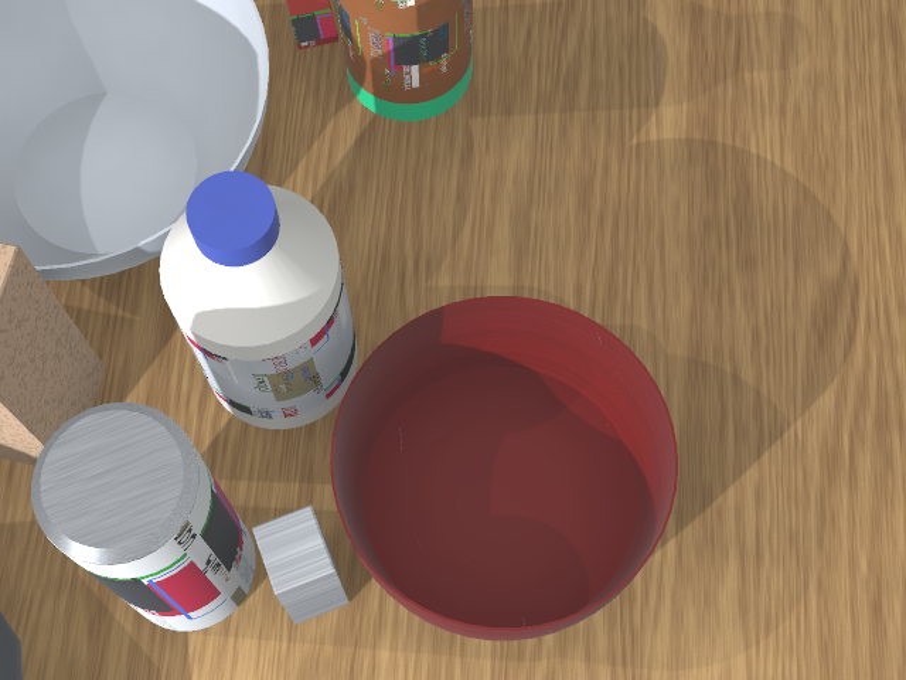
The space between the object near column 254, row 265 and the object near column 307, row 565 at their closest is 2 in.
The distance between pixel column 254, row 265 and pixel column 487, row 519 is 6 in.
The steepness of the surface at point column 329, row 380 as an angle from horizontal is 90°.
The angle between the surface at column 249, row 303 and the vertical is 36°.
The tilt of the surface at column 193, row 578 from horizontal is 90°.
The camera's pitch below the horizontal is 68°.
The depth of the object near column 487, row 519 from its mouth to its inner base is 2 in.
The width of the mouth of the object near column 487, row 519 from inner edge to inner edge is 5 in.
